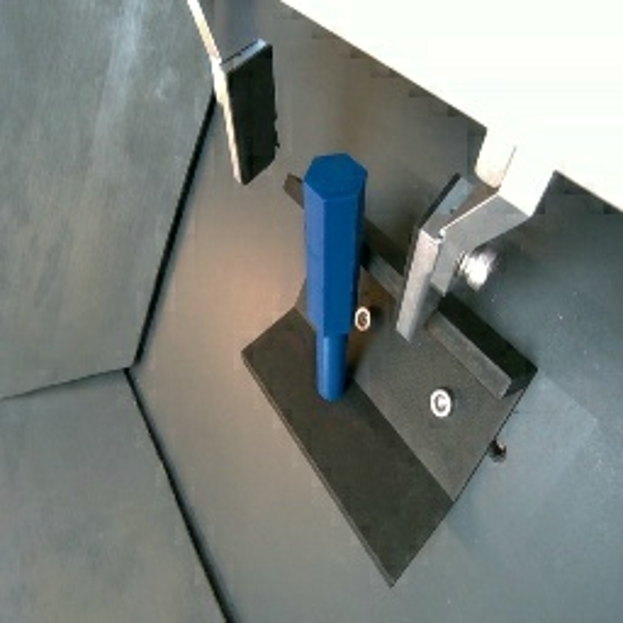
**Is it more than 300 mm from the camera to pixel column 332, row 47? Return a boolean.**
false

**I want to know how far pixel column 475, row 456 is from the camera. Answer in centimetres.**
roughly 16.6 cm

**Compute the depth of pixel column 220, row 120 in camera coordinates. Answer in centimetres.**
roughly 30.2 cm

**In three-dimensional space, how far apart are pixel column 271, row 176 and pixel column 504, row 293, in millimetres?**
roughly 161 mm

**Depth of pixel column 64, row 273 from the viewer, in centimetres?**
roughly 34.5 cm

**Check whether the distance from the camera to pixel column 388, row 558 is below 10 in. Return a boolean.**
true

